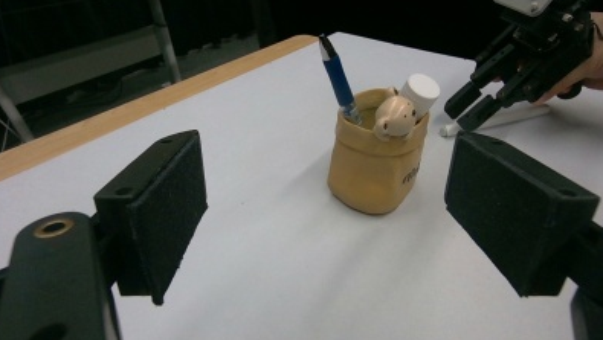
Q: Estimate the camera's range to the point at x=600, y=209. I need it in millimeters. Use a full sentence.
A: In this image, the depth of the point at x=600, y=209 is roughly 274 mm.
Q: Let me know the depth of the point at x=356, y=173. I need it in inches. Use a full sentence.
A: Measured from the camera, the point at x=356, y=173 is 10.3 in away.
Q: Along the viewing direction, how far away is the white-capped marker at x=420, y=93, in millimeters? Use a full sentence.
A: Relative to the camera, the white-capped marker at x=420, y=93 sits at a depth of 237 mm.
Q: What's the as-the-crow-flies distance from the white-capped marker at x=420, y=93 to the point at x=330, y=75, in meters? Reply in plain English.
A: Straight-line distance, the white-capped marker at x=420, y=93 to the point at x=330, y=75: 0.067 m.
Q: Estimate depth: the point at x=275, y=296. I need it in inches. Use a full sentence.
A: The point at x=275, y=296 sits 8.9 in from the camera.
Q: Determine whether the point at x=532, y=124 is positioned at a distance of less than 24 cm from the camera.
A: No
